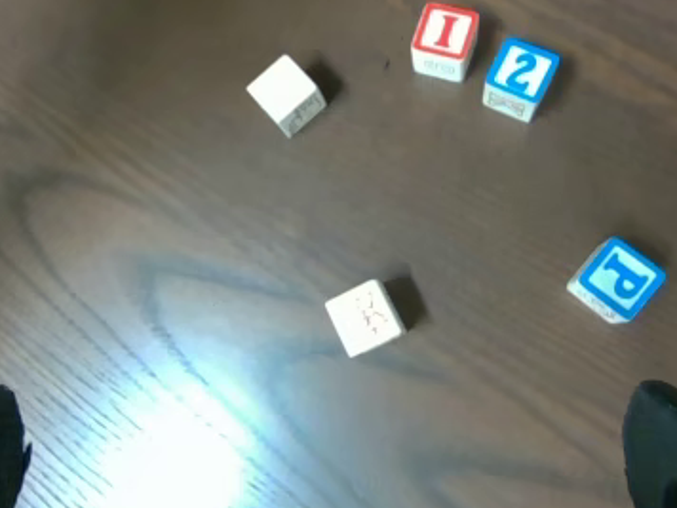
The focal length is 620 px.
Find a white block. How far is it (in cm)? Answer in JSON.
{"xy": [284, 88], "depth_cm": 34.8}
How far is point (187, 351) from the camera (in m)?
0.36
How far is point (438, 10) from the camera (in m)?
0.34
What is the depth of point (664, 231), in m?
0.32
